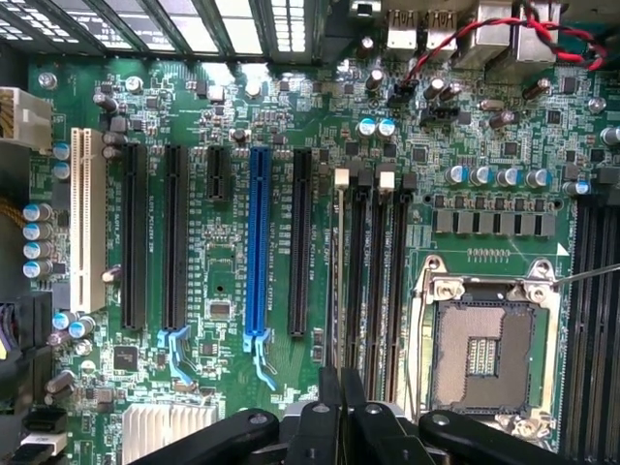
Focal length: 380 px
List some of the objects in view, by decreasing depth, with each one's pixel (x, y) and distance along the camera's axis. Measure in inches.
- black expansion slot: [175, 207]; 7.4 in
- black expansion slot: [301, 211]; 7.4 in
- cylindrical capacitor: [78, 329]; 7.3 in
- cylindrical capacitor: [61, 321]; 7.3 in
- cylindrical capacitor: [535, 178]; 7.3 in
- cylindrical capacitor: [509, 177]; 7.3 in
- black expansion slot: [135, 183]; 7.2 in
- cylindrical capacitor: [33, 269]; 7.2 in
- cylindrical capacitor: [32, 250]; 7.2 in
- cylindrical capacitor: [32, 232]; 7.2 in
- cylindrical capacitor: [365, 129]; 7.2 in
- cylindrical capacitor: [32, 212]; 7.2 in
- cylindrical capacitor: [503, 118]; 7.1 in
- cylindrical capacitor: [105, 102]; 7.1 in
- cylindrical capacitor: [451, 90]; 7.0 in
- cylindrical capacitor: [436, 85]; 7.0 in
- cylindrical capacitor: [541, 86]; 7.0 in
- cylindrical capacitor: [375, 78]; 7.0 in
- beige PCI slot: [88, 170]; 6.9 in
- white plastic connector: [25, 119]; 6.6 in

